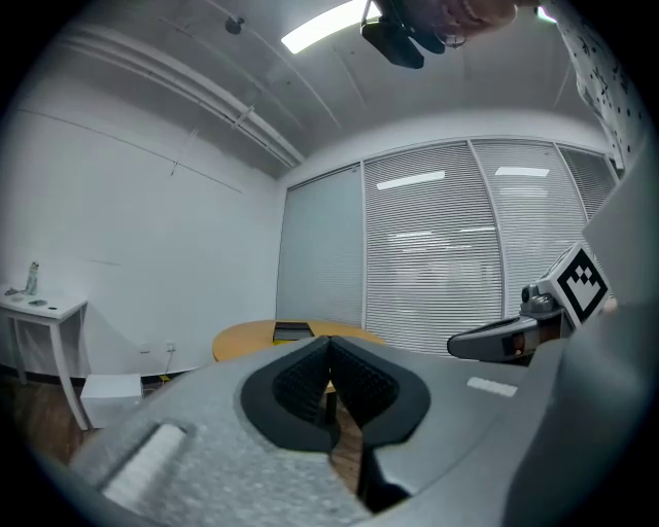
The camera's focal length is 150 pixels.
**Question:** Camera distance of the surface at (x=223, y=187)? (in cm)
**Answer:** 153.0 cm

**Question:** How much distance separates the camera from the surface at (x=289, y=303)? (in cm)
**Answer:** 170.8 cm

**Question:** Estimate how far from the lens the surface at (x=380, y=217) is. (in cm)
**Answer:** 133.0 cm

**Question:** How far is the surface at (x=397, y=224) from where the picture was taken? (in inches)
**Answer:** 48.9 in

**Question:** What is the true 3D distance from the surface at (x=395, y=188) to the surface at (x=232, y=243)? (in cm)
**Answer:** 182.8 cm

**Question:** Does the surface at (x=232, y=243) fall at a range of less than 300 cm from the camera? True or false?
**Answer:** true

